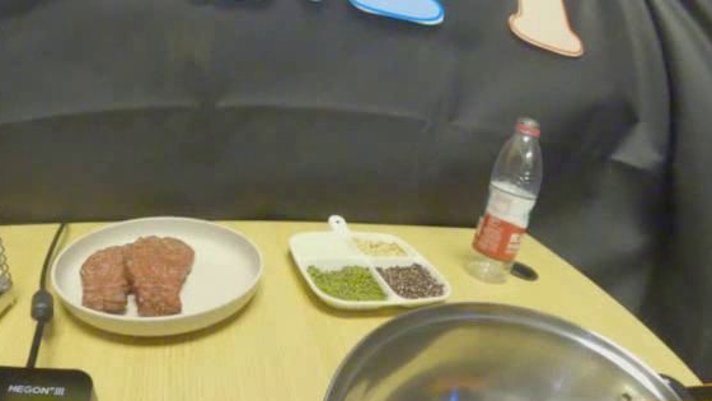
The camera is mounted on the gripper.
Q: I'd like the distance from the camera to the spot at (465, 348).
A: 10.5 inches
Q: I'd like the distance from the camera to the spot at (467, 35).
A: 23.5 inches
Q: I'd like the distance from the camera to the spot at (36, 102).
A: 15.4 inches
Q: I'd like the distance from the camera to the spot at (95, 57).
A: 16.2 inches
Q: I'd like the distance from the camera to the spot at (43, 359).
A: 8.9 inches
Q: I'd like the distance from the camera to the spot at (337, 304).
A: 14.7 inches
